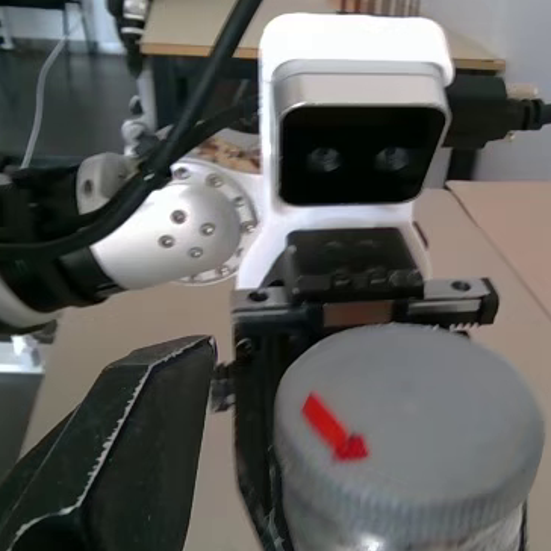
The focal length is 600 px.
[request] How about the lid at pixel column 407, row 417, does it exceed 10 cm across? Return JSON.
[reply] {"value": false}
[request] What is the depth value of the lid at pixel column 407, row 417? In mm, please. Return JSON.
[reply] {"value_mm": 103}
